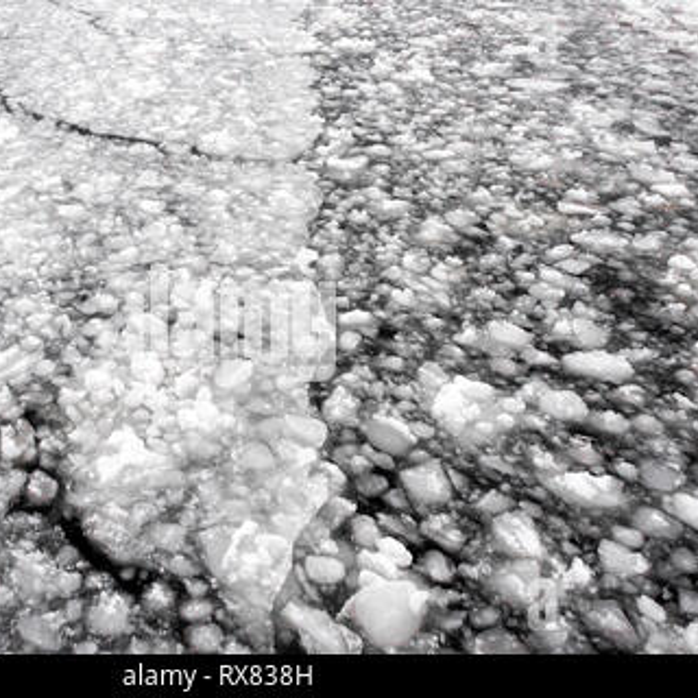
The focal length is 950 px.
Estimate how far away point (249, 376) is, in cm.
525.4
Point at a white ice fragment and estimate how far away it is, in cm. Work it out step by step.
Pixel: (387, 611)
Endpoints: (343, 616), (426, 605)
Size in pixels = √((426 − 343)² + (616 − 605)²) = 84 px
Physical size ≈ 36.0 cm
Depth = focal length × physical size / size in pixels = 950 × 36.0 / 84 = 407.1 cm
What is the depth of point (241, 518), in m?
4.48
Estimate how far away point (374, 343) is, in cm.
545.2
